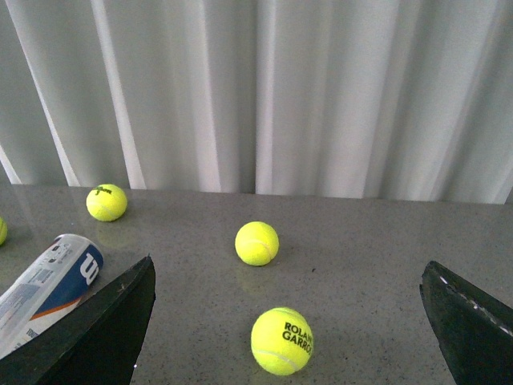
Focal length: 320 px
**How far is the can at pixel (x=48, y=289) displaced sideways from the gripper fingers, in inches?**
Left by 10 in

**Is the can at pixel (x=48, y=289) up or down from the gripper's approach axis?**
Down

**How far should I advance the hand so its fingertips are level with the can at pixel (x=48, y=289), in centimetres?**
Approximately 19 cm

